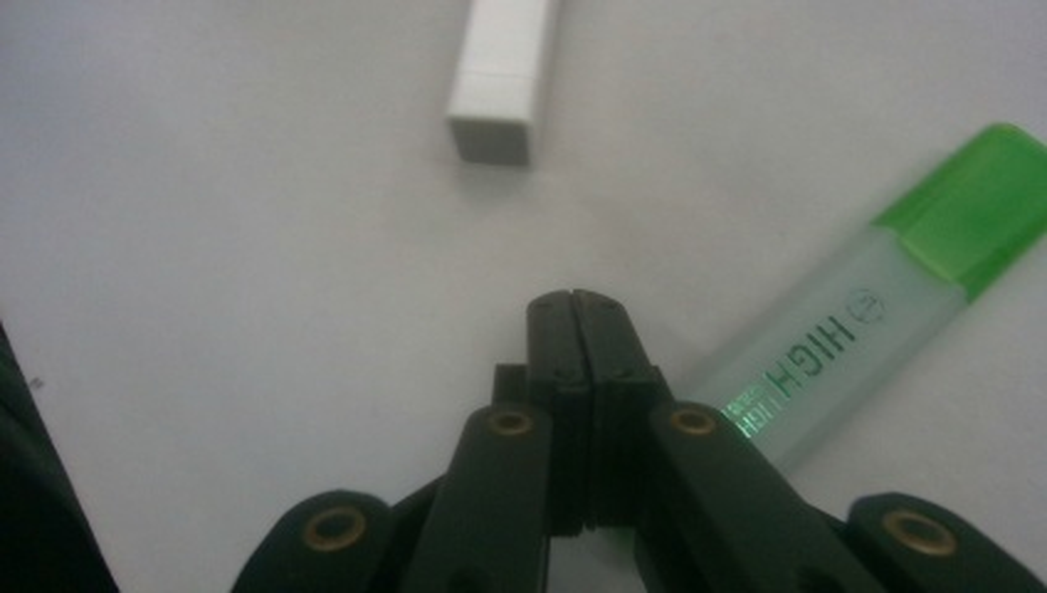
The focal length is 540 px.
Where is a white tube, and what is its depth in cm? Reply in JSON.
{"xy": [502, 75], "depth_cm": 11.8}
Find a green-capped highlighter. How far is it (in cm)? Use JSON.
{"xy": [865, 307], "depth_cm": 10.6}
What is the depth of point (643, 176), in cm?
13.1
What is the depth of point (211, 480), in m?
0.112
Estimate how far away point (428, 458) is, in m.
0.111
